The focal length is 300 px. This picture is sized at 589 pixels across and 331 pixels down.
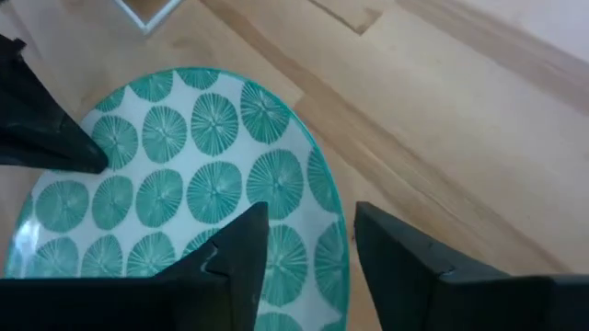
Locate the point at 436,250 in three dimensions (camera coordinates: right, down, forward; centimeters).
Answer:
(3.3, 2.0, 6.9)

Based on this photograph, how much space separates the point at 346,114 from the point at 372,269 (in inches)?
3.41

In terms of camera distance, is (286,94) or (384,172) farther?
(286,94)

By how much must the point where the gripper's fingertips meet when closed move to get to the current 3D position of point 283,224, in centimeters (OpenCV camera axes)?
(-1.5, 1.1, 3.6)

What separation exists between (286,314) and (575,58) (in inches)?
6.55

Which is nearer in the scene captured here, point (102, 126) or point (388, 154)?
point (388, 154)

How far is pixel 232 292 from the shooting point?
0.060 metres

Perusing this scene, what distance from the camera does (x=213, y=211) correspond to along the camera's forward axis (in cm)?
16.3

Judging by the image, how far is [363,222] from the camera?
9.5cm

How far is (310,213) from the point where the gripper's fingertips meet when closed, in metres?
0.033

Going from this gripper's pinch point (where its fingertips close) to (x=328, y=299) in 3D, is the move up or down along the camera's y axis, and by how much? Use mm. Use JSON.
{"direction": "down", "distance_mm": 41}

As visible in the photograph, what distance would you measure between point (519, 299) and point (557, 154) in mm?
111

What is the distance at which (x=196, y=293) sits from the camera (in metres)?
0.043

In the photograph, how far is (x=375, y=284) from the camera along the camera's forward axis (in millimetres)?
88

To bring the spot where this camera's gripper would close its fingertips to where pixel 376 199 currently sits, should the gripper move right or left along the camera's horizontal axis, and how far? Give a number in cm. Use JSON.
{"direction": "right", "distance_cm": 2.8}

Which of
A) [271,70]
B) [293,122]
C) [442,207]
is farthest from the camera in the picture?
[271,70]

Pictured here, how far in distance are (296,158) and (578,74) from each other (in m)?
0.125

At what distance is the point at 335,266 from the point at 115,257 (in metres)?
0.131

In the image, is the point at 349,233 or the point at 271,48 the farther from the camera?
the point at 271,48

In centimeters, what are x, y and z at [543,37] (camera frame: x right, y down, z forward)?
(11.1, -5.6, 13.1)

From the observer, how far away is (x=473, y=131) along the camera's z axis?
132mm

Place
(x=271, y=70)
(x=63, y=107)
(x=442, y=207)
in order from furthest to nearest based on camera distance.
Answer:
(x=63, y=107), (x=271, y=70), (x=442, y=207)

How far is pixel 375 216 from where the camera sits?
0.295 ft

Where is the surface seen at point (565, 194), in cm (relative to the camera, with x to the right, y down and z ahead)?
(10.6, 1.2, 11.5)

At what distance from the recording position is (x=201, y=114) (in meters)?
0.180

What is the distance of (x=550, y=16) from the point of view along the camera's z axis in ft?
0.432

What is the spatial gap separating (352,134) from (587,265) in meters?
0.102
